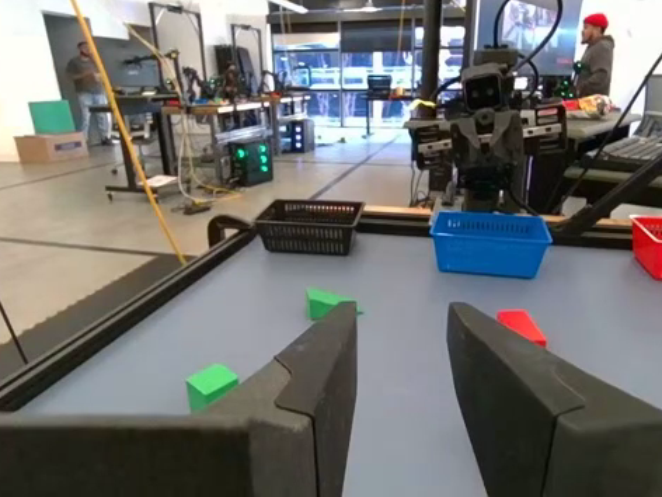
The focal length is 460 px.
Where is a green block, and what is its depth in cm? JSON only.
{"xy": [212, 382], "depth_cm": 34.3}
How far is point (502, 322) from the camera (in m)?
0.464
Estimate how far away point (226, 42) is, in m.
5.360
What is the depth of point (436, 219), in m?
0.653
